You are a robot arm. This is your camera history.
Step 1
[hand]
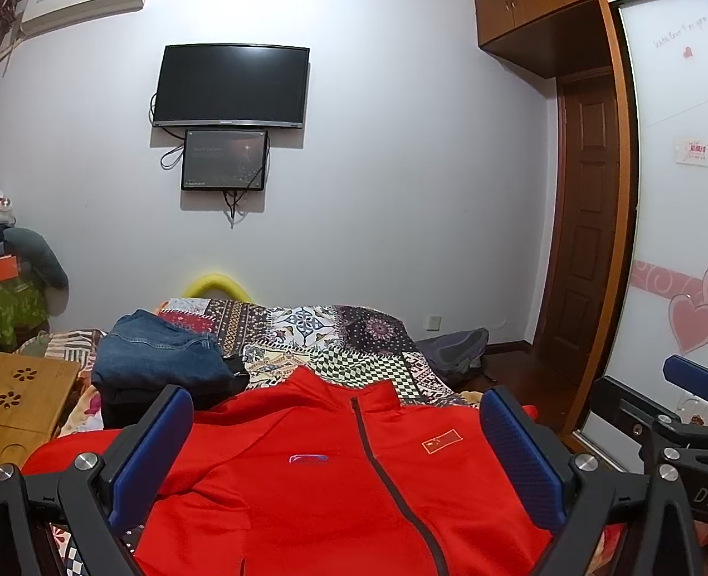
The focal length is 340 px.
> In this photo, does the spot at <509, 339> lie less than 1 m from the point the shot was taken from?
nope
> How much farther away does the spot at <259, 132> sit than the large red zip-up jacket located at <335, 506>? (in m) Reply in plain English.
In this image, the spot at <259, 132> is behind the large red zip-up jacket located at <335, 506> by roughly 1.06 m.
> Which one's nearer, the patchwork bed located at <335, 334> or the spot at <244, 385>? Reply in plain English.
When the patchwork bed located at <335, 334> and the spot at <244, 385> are compared by distance to the camera, the closer is the spot at <244, 385>.
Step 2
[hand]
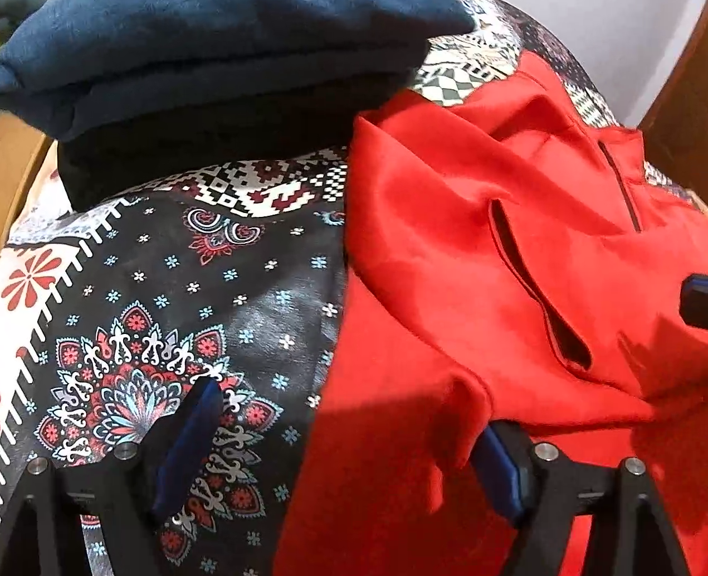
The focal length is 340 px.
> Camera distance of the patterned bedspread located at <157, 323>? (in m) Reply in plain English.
From where the picture was taken, the patterned bedspread located at <157, 323> is about 0.13 m away.
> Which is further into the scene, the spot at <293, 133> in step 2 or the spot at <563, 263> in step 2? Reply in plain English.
Between the spot at <293, 133> in step 2 and the spot at <563, 263> in step 2, the greater distance from the camera belongs to the spot at <293, 133> in step 2.
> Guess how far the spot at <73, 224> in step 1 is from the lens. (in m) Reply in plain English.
The spot at <73, 224> in step 1 lies at roughly 1.27 m from the camera.
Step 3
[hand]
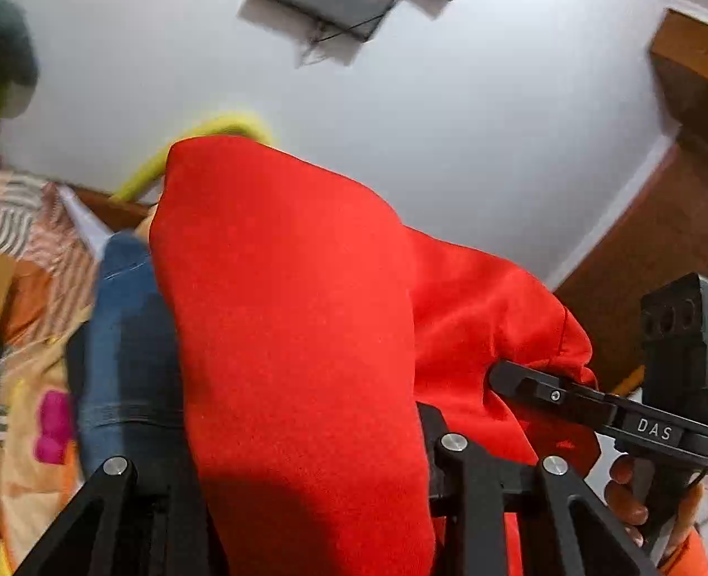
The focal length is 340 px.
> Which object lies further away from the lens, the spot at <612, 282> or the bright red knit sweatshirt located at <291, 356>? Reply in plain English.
Of the spot at <612, 282> and the bright red knit sweatshirt located at <291, 356>, the one sitting further away is the spot at <612, 282>.
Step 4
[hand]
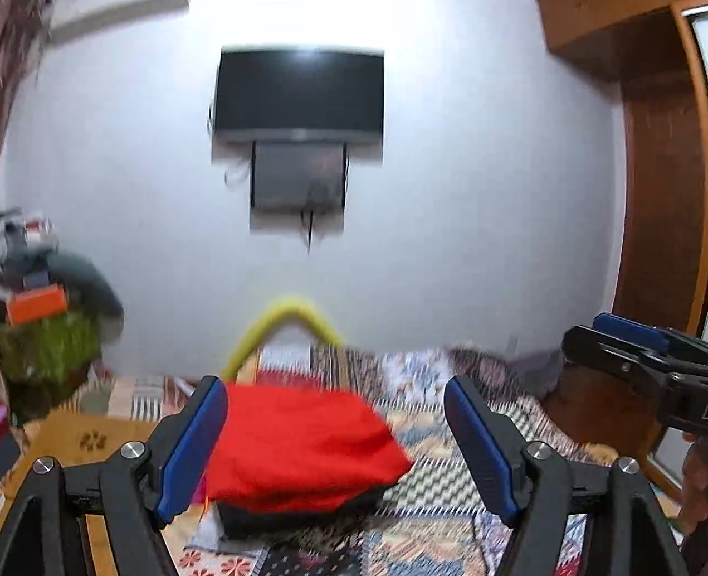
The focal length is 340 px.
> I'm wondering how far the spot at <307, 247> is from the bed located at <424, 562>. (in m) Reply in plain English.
From the bed located at <424, 562> to the spot at <307, 247> it is 1.31 m.
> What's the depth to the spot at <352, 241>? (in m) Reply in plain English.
The distance from the camera to the spot at <352, 241> is 1.53 m.
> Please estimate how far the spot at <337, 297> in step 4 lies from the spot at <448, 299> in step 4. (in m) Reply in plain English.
From the spot at <337, 297> in step 4 to the spot at <448, 299> in step 4 it is 0.56 m.
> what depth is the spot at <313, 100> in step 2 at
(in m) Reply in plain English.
The estimated depth of the spot at <313, 100> in step 2 from the camera is 0.17 m.
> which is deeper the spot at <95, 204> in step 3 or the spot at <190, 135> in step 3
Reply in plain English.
Between the spot at <190, 135> in step 3 and the spot at <95, 204> in step 3, the one that lies farther from the camera is the spot at <190, 135> in step 3.
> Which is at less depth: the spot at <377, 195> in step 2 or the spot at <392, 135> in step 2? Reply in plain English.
Of the spot at <377, 195> in step 2 and the spot at <392, 135> in step 2, the camera is closer to the spot at <377, 195> in step 2.
